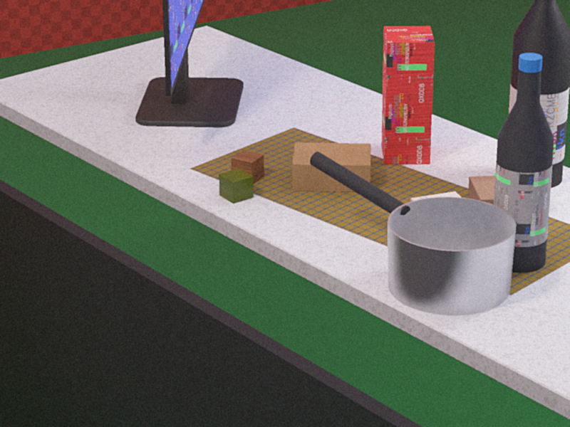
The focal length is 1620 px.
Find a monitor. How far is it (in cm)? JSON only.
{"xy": [189, 92], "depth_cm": 284.5}
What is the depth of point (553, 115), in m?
2.442
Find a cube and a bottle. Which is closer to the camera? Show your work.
Cube: pixel (236, 186), depth: about 243.8 cm
Bottle: pixel (526, 168), depth: about 216.9 cm
Comparison: 216.9 < 243.8
Answer: bottle
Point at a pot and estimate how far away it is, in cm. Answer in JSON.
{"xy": [444, 229], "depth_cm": 225.3}
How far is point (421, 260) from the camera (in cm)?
210.4
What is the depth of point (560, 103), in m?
2.441
